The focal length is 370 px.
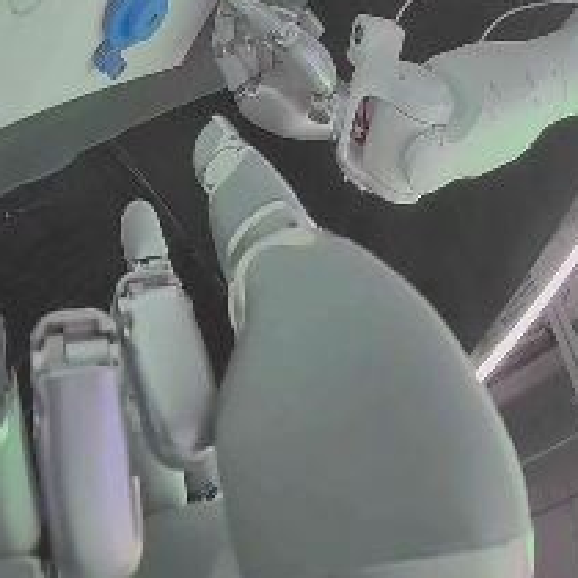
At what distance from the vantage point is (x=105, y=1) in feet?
0.667

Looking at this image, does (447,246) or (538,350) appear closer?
(447,246)

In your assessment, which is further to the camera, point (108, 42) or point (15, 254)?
point (15, 254)

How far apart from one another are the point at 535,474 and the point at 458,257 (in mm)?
2001

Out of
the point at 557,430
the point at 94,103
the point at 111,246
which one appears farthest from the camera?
the point at 557,430

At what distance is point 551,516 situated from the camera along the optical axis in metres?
2.186

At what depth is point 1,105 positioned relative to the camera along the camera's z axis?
18.1 centimetres

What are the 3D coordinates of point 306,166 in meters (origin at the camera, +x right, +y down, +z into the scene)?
(0.055, -0.285, 1.057)

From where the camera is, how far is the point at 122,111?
14.35 inches

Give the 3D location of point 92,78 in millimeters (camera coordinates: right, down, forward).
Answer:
(-161, -141, 261)

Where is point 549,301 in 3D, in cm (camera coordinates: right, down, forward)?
(170.8, 7.2, 212.1)

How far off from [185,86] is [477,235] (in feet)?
3.422

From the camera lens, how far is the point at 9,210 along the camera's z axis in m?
0.651

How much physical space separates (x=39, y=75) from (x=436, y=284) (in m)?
1.207

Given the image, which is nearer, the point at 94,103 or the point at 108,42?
the point at 108,42

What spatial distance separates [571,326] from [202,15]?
2.875 metres

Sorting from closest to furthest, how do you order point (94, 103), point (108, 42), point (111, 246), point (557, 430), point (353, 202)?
point (108, 42) → point (94, 103) → point (111, 246) → point (353, 202) → point (557, 430)

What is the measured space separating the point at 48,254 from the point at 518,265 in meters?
1.463

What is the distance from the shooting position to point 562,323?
2260 mm

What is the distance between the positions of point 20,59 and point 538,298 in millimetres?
2582

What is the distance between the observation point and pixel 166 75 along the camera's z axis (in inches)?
15.67

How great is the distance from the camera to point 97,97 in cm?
29.6

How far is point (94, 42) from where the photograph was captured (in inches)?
9.00
